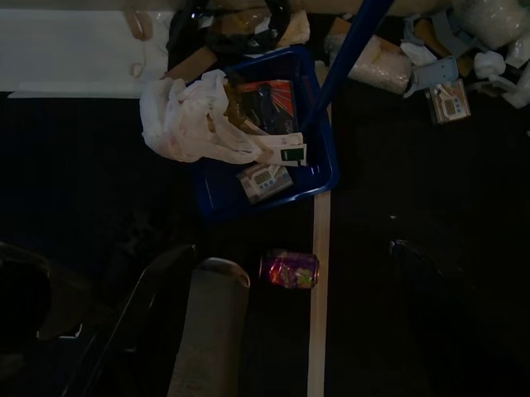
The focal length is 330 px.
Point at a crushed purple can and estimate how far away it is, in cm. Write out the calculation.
Pixel: (284, 268)
Endpoints: (260, 265), (317, 273)
Size in the image = √((317 − 260)² + (273 − 265)²) = 58 px
Physical size ≈ 10.4 cm
Depth = focal length × physical size / size in the image = 330 × 10.4 / 58 = 59.2 cm
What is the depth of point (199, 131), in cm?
53.6
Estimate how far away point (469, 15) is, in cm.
57.4
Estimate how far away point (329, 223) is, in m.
0.637
